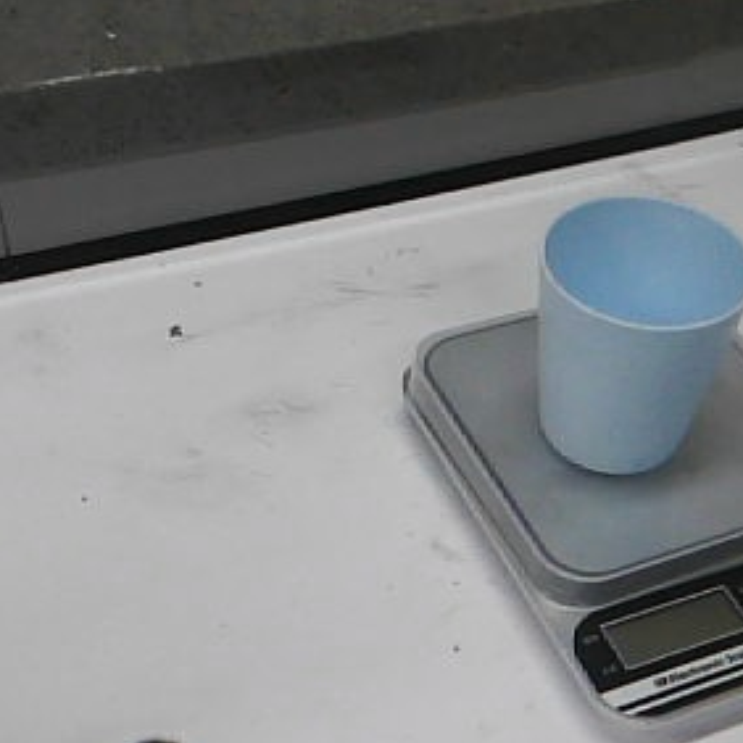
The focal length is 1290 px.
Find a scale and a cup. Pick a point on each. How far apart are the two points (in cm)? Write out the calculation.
Scale: pixel (710, 588), depth ≈ 48.2 cm
Cup: pixel (646, 285), depth ≈ 48.5 cm
Difference in the image plane ≈ 11.6 cm
Depth difference = 48.5 − 48.2 = 0.3 cm
Distance = √(difference in the image plane² + depth difference²) = √(11.6² + 0.3²) = 11.6 cm
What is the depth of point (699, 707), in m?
0.45
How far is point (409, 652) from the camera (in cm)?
48.0
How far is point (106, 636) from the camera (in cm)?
47.5
